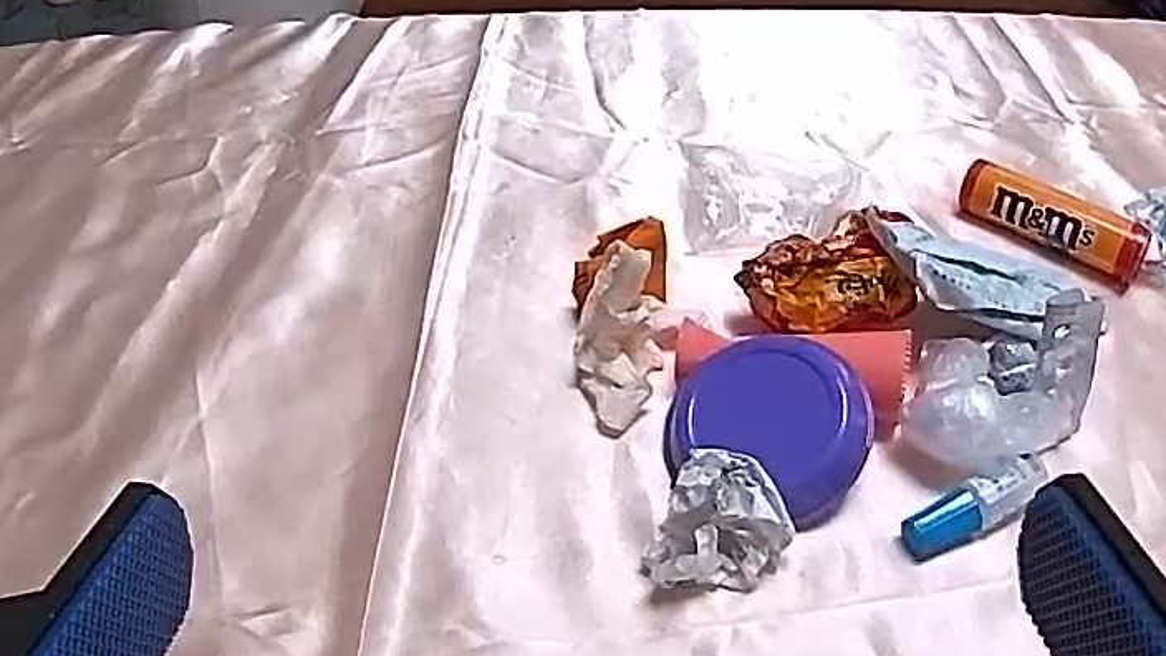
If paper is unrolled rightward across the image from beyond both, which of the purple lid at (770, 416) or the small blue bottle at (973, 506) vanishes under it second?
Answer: The small blue bottle
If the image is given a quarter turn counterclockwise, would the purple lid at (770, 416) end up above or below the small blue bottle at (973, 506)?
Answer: Below
